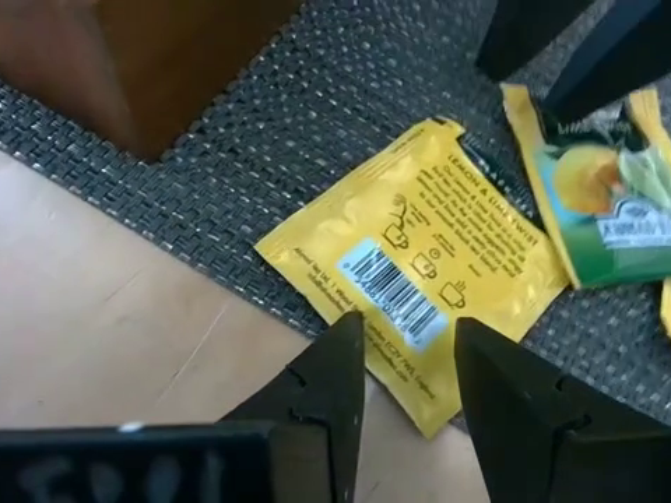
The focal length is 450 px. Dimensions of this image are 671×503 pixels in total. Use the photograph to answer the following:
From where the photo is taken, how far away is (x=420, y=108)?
0.145 meters

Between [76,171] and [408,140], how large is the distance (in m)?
0.089

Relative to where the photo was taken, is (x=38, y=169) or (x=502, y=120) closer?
(x=38, y=169)

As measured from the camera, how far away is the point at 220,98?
133mm

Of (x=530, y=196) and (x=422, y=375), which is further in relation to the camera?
(x=530, y=196)

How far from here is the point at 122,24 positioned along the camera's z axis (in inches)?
3.43

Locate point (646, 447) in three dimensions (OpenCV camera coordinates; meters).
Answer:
(0.031, 0.019, 0.042)

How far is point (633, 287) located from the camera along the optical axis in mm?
133

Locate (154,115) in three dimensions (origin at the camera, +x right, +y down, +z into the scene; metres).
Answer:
(-0.043, -0.032, 0.111)

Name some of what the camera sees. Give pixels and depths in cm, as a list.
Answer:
- green-and-yellow sachet (608, 189): 13.9 cm

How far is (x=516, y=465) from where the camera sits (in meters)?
0.071

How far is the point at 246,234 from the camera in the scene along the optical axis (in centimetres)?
11.9

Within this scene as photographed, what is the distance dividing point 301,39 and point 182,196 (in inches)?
2.58

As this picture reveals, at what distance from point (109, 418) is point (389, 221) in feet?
0.261

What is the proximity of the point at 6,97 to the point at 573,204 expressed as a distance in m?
0.160

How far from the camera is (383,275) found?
0.380 ft

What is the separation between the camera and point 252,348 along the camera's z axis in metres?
0.109
